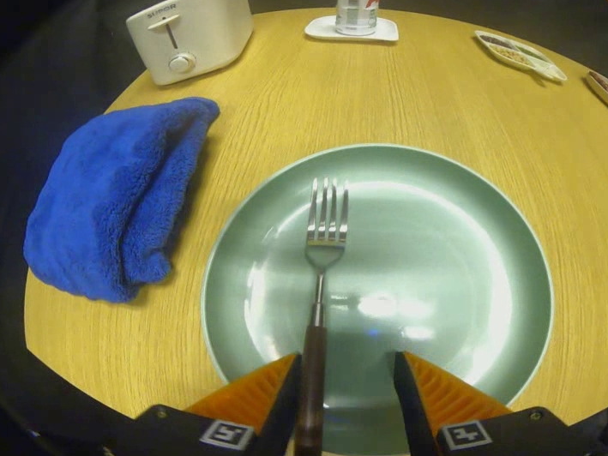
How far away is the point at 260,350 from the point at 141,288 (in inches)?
4.06

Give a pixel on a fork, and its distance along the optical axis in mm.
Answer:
(325, 225), 160 mm

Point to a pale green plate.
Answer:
(453, 213)

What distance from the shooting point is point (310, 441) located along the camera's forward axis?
84 millimetres

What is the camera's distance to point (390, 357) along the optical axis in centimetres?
13.1

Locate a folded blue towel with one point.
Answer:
(118, 195)

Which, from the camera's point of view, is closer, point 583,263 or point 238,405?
point 238,405

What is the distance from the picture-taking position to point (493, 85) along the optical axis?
0.786 feet

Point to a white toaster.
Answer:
[191, 28]

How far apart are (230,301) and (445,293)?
0.122 metres

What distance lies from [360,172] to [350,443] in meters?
0.186

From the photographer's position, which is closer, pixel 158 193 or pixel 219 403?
pixel 219 403

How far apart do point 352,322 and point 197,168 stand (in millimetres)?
174

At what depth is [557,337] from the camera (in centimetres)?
11.7

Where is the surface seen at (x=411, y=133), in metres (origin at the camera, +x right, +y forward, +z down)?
(0.085, 0.205, -0.092)

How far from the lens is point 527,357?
0.102 m

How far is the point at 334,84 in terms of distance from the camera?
24.3 centimetres

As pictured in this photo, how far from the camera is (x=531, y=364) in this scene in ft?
0.316

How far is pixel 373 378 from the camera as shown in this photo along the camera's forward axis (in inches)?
4.99

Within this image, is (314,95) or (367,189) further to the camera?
(314,95)

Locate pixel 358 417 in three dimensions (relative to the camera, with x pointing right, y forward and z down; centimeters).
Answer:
(2.3, 11.5, 11.9)
